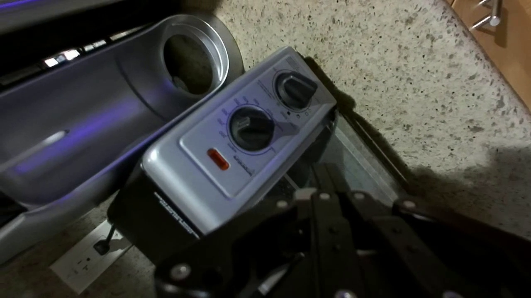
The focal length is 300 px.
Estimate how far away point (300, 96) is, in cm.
27.6
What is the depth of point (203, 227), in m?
0.230
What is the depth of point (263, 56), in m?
0.376
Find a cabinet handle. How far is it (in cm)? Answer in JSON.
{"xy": [493, 19], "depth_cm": 38.0}
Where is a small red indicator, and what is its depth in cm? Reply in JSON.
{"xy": [220, 162], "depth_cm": 23.4}
